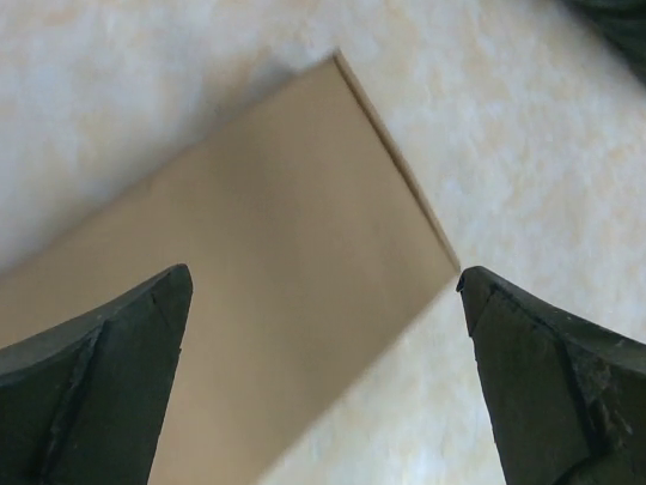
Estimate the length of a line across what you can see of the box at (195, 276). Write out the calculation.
Real size ~ 17.8 cm
Opposite edges: (135, 187), (301, 432)
Size in pixels = sqrt((301 - 135)**2 + (432 - 187)**2) = 296 px
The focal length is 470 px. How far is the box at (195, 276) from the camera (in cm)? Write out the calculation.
Distance from the camera = focal length * real size / size in pixels = 470 * 17.8 / 296 = 28.3 cm
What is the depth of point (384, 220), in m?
0.310
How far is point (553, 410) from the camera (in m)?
0.091
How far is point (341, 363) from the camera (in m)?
0.300
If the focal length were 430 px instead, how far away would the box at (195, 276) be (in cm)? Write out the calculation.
Distance from the camera = focal length * real size / size in pixels = 430 * 17.8 / 296 = 25.9 cm
